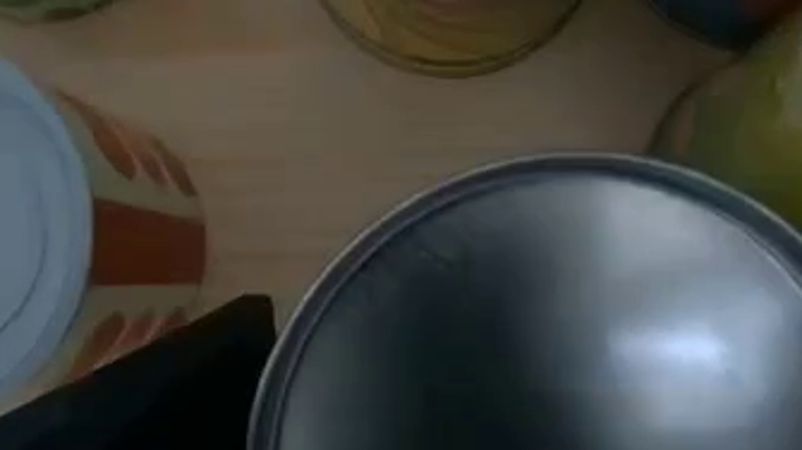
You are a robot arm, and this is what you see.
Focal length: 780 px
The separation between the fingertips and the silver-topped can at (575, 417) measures 1.2 inches.
